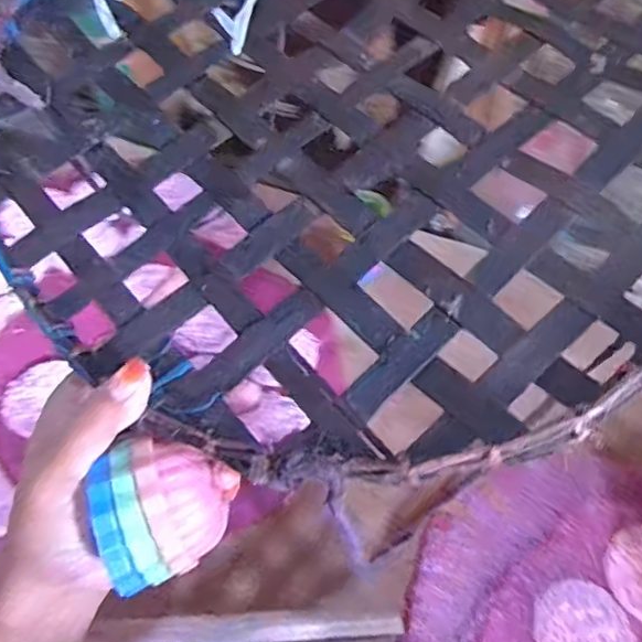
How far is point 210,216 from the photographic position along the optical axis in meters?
0.29

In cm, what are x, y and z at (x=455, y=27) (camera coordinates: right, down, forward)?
(7.3, -16.0, 33.0)

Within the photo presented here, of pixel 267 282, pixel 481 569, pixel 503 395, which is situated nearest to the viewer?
pixel 503 395

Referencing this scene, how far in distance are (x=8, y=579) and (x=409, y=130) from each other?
26.1 centimetres

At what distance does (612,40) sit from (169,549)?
0.32m

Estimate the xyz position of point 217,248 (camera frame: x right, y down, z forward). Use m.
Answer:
(-0.046, -0.033, 0.285)

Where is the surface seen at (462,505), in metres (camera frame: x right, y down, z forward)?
(0.132, 0.168, 0.593)

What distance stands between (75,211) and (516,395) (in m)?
0.22

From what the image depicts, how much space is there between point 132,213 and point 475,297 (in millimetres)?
165

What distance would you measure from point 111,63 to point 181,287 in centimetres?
14.9

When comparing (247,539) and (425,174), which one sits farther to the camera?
(247,539)

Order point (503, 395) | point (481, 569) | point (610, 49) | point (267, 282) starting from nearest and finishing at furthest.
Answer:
point (503, 395) → point (267, 282) → point (610, 49) → point (481, 569)

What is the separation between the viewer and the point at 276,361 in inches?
10.25

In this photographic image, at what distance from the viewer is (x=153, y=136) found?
0.32m

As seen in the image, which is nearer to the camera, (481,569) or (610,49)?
(610,49)

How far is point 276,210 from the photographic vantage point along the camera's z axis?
0.956 ft

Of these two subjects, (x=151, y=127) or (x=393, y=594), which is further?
(x=393, y=594)

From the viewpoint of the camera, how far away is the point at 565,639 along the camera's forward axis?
1.758 ft

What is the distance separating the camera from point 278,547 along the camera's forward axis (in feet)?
1.92

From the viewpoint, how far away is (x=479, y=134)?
293mm

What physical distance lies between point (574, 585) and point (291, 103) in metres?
0.48

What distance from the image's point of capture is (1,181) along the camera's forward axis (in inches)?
12.09

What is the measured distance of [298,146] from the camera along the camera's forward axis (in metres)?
0.31
